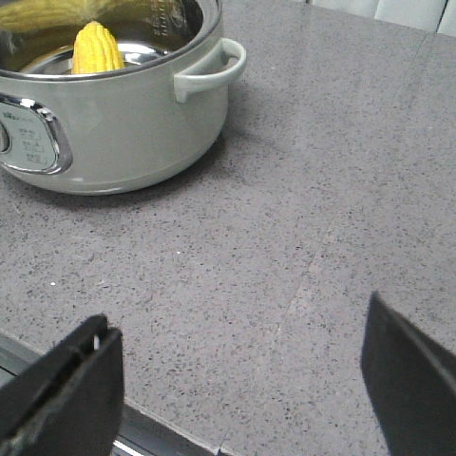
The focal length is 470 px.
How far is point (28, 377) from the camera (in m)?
0.084
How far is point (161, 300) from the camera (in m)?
0.367
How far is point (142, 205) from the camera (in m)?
0.435
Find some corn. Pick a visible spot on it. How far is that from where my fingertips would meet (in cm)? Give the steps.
Where the fingertips would meet: pixel (242, 345), depth ≈ 11.7 cm
Corn: pixel (98, 48), depth ≈ 44.3 cm
Ahead = object depth - fingertip depth = 44.3 - 11.7 = 32.6 cm
Right of the fingertips ≈ -12.8 cm
Down from the fingertips ≈ -19.0 cm
Straight-line distance = sqrt(ahead^2 + right^2 + down^2) = sqrt(32.6^2 + (-12.8)^2 + (-19.0)^2) = 39.8 cm
